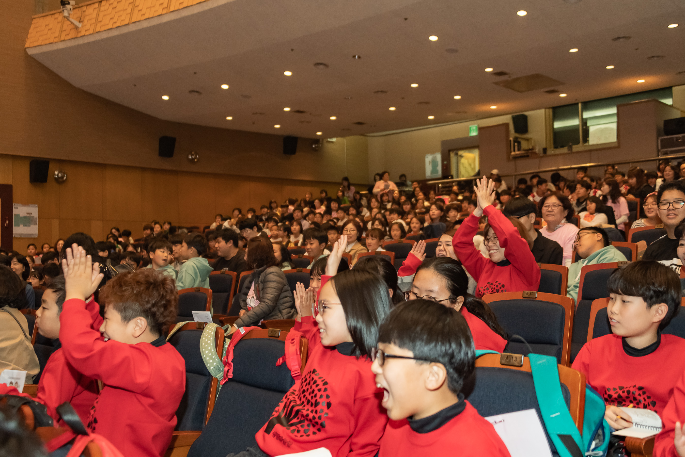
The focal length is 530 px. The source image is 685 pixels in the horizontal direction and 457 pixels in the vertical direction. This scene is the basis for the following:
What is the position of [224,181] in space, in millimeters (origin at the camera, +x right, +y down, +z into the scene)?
(-3358, -1334, 14977)

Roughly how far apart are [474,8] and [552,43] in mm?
1961

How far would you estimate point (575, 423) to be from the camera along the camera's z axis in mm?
1354

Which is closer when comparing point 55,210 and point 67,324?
point 67,324

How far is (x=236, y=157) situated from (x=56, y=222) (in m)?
5.10

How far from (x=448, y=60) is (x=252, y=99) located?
438cm

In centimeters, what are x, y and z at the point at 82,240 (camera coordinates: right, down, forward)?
(-196, 9, 396)

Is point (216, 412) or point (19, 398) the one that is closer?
point (19, 398)

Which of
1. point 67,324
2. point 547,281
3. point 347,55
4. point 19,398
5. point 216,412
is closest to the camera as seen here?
point 19,398

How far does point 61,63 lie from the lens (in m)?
10.2

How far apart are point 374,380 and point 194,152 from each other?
43.8 ft

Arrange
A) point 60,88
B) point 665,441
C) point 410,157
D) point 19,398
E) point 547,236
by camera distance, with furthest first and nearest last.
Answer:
point 410,157 > point 60,88 > point 547,236 > point 665,441 > point 19,398

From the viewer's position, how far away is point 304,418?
1.63 metres

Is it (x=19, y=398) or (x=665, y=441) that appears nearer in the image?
(x=19, y=398)

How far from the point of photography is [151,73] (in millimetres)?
9664

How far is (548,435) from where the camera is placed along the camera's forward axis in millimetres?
1363

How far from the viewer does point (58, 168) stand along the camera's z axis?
11.7m

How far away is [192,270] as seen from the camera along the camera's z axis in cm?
484

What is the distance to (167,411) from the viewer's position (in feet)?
6.04

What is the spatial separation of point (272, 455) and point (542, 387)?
0.84 metres

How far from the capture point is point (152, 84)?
10.4m

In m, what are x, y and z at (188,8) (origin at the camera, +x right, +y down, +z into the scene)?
(-2.31, -3.29, 7.89)

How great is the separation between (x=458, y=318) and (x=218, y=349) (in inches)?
51.1
